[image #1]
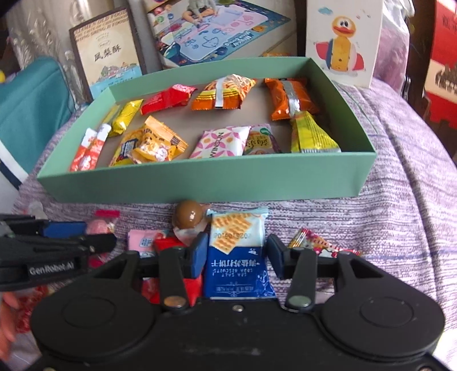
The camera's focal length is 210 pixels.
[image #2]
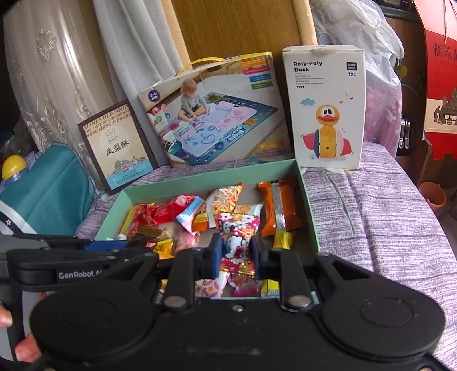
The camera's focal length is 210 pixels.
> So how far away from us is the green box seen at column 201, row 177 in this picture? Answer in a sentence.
The camera sees the green box seen at column 201, row 177 at a depth of 15.6 inches.
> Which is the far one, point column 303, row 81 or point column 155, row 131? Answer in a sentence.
As for point column 303, row 81 and point column 155, row 131, the farther away is point column 155, row 131.
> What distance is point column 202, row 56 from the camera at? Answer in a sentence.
From where the picture was taken, point column 202, row 56 is about 16.1 inches away.
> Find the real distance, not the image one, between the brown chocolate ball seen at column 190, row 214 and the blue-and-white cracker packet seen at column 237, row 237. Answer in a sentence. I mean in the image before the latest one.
The distance separating the brown chocolate ball seen at column 190, row 214 and the blue-and-white cracker packet seen at column 237, row 237 is roughly 2.2 inches.
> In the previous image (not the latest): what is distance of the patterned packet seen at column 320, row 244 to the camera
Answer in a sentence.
The distance from the camera to the patterned packet seen at column 320, row 244 comes out to 6.0 inches.
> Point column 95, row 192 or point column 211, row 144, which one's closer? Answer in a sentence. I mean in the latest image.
Point column 211, row 144 and point column 95, row 192 differ in depth, and the closer of them is point column 211, row 144.
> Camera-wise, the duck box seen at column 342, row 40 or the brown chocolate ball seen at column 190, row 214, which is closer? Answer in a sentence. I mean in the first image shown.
Between the duck box seen at column 342, row 40 and the brown chocolate ball seen at column 190, row 214, the one that comes first in depth is the brown chocolate ball.
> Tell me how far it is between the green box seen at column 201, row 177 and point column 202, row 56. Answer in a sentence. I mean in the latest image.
The green box seen at column 201, row 177 and point column 202, row 56 are 10.9 inches apart.
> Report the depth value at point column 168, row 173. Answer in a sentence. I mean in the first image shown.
The distance from the camera to point column 168, row 173 is 6.6 inches.
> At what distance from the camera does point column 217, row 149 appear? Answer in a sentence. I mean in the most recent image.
Point column 217, row 149 appears at a camera distance of 19.6 inches.
